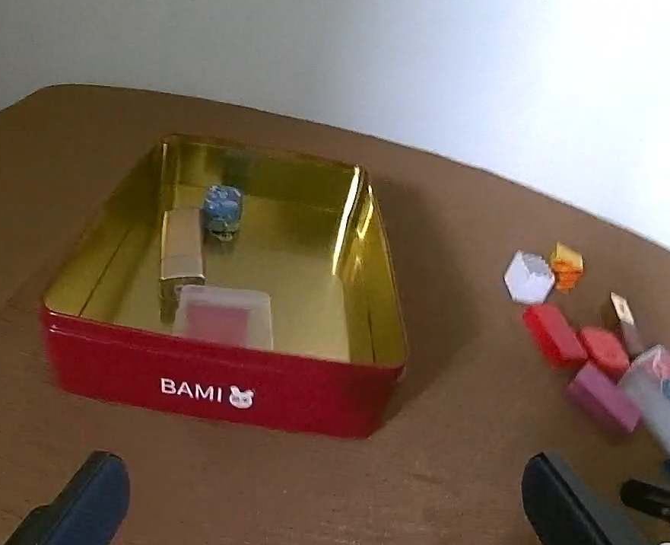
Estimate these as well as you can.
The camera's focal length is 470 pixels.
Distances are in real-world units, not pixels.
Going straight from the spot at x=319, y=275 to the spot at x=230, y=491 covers 0.188m.
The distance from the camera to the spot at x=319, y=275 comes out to 0.354m.
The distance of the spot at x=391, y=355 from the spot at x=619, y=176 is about 0.523m.
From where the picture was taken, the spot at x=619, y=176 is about 0.563m away.
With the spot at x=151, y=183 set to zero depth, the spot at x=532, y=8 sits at 0.132m.
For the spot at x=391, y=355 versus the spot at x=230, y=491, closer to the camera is the spot at x=230, y=491.
